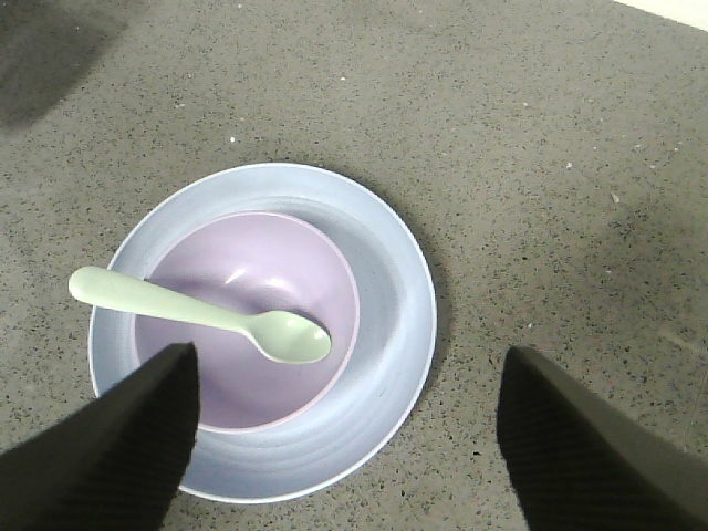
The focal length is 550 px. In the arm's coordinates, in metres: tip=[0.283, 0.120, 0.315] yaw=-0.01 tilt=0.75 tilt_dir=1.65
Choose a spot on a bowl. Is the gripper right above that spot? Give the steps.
Bowl: pixel (249, 262)
Going straight down, the gripper lands at: (375, 435)
Error right in the image ~ -0.085 m
Error up in the image ~ 0.112 m
Image right, in the arm's axes = (cos(yaw), sin(yaw)) = (cos(-0.01), sin(-0.01)) = (1.000, -0.010)
Image up, in the arm's axes = (-sin(yaw), cos(yaw)) = (0.010, 1.000)
Move = error right * image right + error up * image up = -0.085 * (1.000, -0.010) + 0.112 * (0.010, 1.000) = (-0.084, 0.113) m
Target = tip + move = (0.283, 0.120) + (-0.084, 0.113) = (0.199, 0.233) m
Length of the move = sqrt((-0.084)**2 + 0.113**2) = 0.141 m
Lined up (within 0.02 m)? 0.141 >= 0.02, so no
